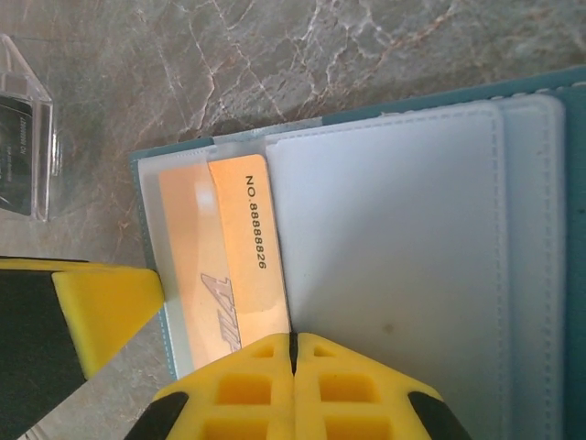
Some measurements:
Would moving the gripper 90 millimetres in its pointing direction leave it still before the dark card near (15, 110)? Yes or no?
yes

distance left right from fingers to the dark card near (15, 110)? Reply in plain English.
The TCP must translate sideways to align with the dark card near (15, 110), by 17.9 centimetres to the left.

